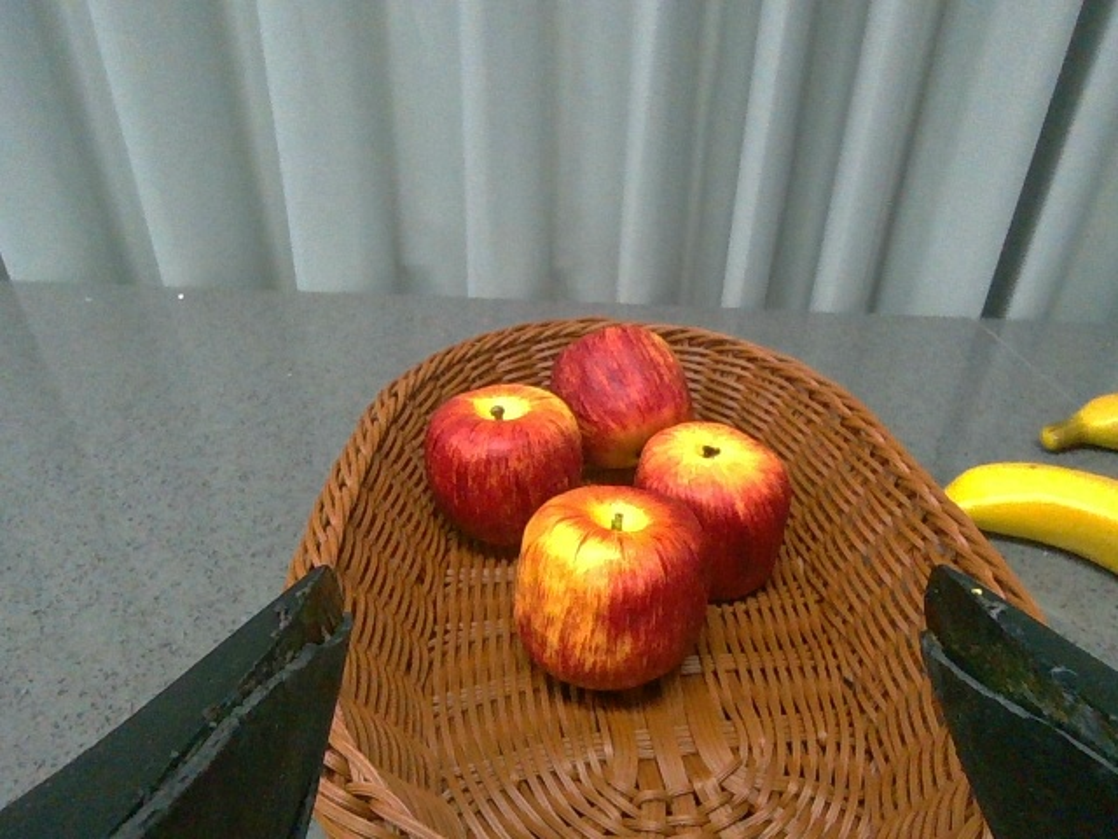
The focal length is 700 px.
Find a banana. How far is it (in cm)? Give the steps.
Position in the image: (1054, 506)
Edge pixels: (1028, 539), (1052, 466)
Apparent span = sqrt((1052 - 1028)^2 + (539 - 466)^2) = 77 px
Actual span ≈ 3.9 cm
Depth = focal length * actual span / apparent span = 700 * 3.9 / 77 = 35.5 cm
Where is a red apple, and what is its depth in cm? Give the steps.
Position in the image: (502, 444)
Edge pixels: (442, 510), (558, 398)
Apparent span = sqrt((558 - 442)^2 + (510 - 398)^2) = 161 px
Actual span ≈ 7.1 cm
Depth = focal length * actual span / apparent span = 700 * 7.1 / 161 = 30.9 cm
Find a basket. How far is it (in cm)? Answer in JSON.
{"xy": [797, 726], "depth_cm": 24.4}
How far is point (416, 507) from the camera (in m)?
0.317
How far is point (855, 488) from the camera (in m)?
0.310
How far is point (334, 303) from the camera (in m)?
0.639
